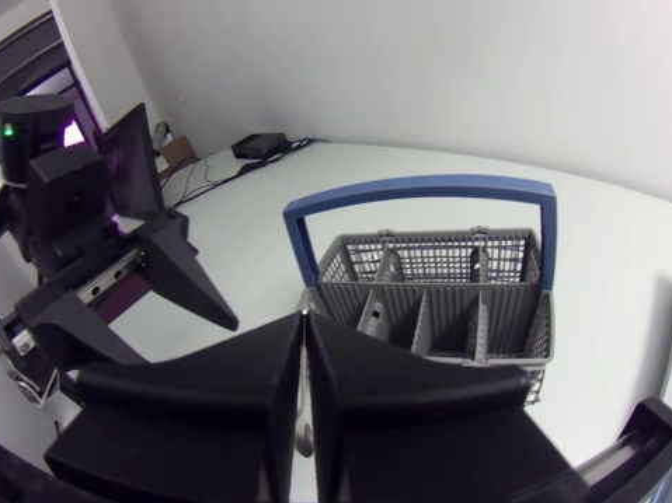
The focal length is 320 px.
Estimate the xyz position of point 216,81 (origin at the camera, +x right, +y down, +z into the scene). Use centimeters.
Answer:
(-54.1, -78.6, 125.2)

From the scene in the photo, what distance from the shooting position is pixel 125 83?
190.2 cm

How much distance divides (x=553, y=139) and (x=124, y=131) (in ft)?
4.008

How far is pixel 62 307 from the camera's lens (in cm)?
11.2

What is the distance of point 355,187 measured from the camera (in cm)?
22.7

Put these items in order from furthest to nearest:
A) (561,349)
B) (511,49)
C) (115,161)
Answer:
(115,161) → (511,49) → (561,349)

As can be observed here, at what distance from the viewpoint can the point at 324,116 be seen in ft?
3.111

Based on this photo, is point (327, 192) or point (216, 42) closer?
point (327, 192)

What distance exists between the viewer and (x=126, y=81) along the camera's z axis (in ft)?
6.247

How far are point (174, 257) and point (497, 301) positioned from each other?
25.1cm

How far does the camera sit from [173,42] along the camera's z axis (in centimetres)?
127.1

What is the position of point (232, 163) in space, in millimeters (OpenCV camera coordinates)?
(-406, -348, 1177)

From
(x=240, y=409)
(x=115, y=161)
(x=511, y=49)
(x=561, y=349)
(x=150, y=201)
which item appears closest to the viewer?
(x=240, y=409)

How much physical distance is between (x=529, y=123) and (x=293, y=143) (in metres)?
0.776

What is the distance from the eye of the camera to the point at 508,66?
0.472m

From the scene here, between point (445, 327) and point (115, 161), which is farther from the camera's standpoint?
point (115, 161)

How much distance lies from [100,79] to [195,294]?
2737 mm

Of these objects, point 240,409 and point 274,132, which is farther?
point 274,132

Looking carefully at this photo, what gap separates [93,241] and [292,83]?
0.960 metres

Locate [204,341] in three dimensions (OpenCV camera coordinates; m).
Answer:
(-0.204, 0.144, 0.458)

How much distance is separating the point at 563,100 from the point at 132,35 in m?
2.528

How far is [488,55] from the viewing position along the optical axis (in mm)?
485

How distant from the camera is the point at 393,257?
33.3cm
